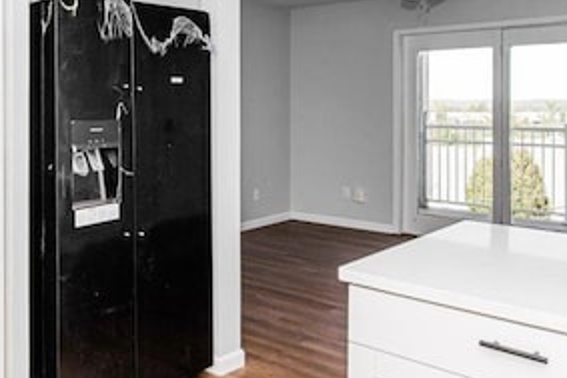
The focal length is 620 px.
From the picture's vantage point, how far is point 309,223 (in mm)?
7110

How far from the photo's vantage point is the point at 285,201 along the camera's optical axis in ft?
23.8

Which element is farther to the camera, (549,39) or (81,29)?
(549,39)

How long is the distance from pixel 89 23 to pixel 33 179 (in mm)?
679

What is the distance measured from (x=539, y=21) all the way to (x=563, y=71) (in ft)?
1.54

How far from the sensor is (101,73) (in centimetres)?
245

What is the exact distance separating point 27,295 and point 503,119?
4.78 meters

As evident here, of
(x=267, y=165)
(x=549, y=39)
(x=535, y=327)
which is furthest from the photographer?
(x=267, y=165)

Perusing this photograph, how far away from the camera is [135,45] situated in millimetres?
2592

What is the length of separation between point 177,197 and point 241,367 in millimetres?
1022

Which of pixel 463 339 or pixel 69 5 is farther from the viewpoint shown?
pixel 69 5

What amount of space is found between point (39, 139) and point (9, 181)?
0.85 ft

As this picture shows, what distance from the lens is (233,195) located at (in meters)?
3.31

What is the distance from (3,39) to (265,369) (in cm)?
214

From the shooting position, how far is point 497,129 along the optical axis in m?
5.99

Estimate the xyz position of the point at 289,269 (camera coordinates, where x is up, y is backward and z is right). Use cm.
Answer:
(-63, -529, 1)

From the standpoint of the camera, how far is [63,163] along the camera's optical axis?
7.76 ft

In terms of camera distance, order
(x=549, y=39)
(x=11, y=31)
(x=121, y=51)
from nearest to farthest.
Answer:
(x=11, y=31)
(x=121, y=51)
(x=549, y=39)

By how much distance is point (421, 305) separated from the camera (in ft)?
5.60

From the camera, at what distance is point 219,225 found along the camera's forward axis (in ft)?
10.6

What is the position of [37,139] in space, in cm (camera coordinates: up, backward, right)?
(20, -240, -100)

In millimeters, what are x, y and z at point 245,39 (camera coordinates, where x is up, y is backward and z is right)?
(1564, -6340, -407)

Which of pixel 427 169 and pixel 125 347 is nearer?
pixel 125 347
